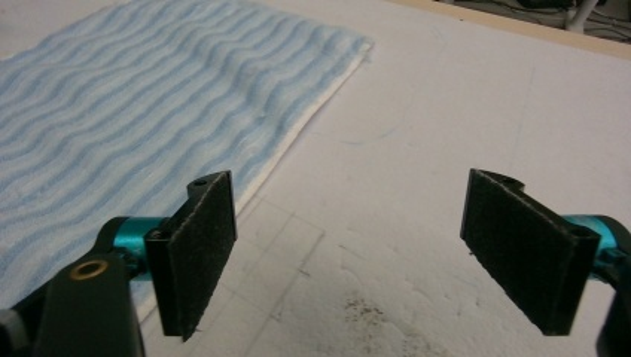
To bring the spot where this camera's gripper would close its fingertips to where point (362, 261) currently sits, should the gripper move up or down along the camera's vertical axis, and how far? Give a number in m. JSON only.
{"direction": "down", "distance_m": 0.033}

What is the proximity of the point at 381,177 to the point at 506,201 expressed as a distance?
4.17 inches

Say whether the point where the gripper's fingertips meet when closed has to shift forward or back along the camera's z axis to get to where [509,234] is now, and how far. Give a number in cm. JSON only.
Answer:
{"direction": "back", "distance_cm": 3.1}

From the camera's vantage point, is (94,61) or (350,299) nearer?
(350,299)

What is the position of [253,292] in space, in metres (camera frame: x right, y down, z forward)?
(-0.028, 0.052, 0.147)

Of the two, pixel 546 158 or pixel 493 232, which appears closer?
pixel 493 232

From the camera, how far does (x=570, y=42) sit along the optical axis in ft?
0.92

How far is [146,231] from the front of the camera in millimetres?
73

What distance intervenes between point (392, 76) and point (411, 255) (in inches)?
5.82

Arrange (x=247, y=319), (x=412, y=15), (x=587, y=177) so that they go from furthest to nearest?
1. (x=412, y=15)
2. (x=587, y=177)
3. (x=247, y=319)

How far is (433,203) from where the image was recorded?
0.577ft

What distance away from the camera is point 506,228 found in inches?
3.23

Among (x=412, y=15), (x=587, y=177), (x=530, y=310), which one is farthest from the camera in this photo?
(x=412, y=15)

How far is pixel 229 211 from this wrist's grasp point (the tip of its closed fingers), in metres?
0.04

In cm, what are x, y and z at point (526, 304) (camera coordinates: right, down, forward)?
(4.9, 3.0, 7.5)

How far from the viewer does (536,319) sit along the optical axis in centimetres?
7.1

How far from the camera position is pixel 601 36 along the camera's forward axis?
150.3 cm

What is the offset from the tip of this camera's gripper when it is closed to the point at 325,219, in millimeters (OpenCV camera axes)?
(-4, 15, 58)

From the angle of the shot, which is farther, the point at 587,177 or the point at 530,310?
the point at 587,177

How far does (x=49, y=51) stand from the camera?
27.6 cm

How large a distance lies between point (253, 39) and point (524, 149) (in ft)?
0.75

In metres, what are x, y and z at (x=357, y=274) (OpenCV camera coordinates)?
(0.020, 0.045, 0.151)

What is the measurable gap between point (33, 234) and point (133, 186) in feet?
0.17

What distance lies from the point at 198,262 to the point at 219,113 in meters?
0.16

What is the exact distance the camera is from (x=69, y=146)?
0.20m

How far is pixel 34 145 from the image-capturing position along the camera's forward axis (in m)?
0.20

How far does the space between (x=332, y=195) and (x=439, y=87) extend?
0.422 feet
